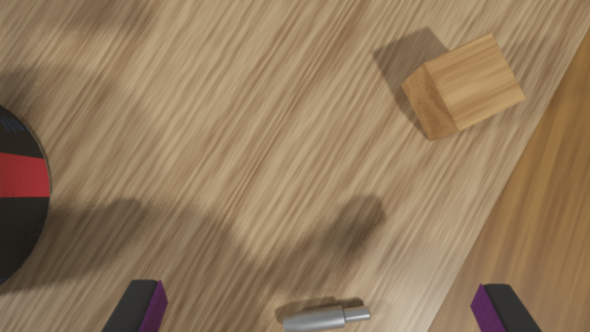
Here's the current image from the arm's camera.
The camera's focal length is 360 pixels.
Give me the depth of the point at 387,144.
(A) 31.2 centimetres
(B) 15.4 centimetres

B

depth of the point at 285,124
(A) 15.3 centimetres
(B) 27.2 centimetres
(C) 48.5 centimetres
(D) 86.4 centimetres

A

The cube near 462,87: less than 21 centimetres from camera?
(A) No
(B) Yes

B

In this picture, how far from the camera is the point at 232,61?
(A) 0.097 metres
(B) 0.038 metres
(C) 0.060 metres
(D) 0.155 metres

D

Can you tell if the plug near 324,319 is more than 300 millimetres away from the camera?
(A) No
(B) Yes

A

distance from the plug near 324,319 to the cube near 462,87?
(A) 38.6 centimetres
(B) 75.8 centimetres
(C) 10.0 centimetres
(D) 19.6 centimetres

C

